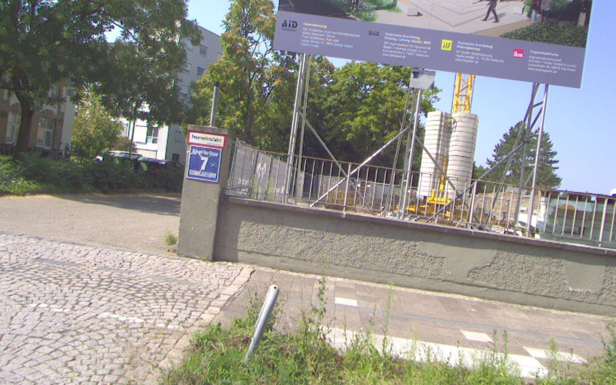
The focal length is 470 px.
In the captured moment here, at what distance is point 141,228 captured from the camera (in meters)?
9.64

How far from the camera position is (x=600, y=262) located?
273 inches

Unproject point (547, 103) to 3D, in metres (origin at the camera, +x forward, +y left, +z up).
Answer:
(7.54, -3.85, 1.37)

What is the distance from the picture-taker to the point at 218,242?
7.31 m

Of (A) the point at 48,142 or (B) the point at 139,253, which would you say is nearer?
(B) the point at 139,253

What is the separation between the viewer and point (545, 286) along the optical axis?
7.01 m

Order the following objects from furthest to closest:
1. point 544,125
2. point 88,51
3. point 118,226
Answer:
point 88,51
point 118,226
point 544,125

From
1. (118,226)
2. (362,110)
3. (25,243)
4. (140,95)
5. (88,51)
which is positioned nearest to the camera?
(25,243)

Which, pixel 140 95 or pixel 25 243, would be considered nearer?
pixel 25 243

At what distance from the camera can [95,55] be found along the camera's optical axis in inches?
669

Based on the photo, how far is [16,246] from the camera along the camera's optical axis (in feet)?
21.5

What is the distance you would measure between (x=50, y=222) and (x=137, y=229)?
155 centimetres

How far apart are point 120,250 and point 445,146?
24.7 meters

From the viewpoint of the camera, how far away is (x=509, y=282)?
704 cm

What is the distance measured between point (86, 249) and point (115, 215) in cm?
479

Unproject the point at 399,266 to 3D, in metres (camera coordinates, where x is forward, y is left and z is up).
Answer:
(7.14, -1.39, -1.08)

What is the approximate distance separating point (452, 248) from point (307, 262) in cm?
221

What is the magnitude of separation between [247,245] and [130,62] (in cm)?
1346

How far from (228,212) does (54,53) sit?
37.4ft

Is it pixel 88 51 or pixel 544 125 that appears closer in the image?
pixel 544 125

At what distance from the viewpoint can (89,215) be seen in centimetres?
1059

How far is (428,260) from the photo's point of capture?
23.3ft

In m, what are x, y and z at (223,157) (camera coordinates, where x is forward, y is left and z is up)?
(7.19, 1.30, 0.52)
